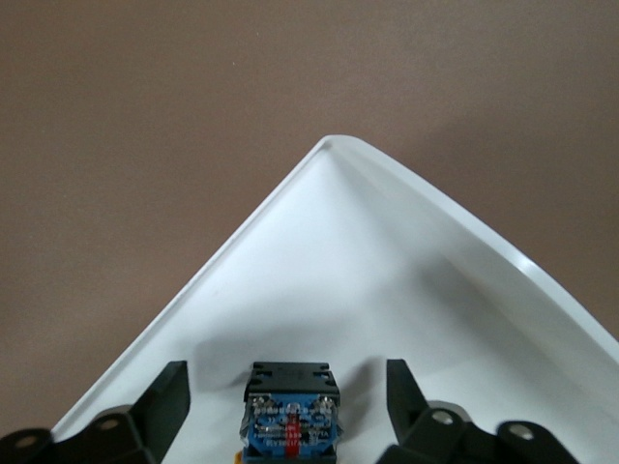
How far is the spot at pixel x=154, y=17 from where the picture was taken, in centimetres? I'd estimate 27.2 cm.
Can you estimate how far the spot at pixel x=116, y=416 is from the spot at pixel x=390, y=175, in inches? 4.4 in
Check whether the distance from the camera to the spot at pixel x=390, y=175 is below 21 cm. yes
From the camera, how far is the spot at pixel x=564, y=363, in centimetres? Estimated at 17.6 cm.
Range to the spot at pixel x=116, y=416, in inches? Around 4.3 in.
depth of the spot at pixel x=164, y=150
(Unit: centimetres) The depth is 28.0 cm.
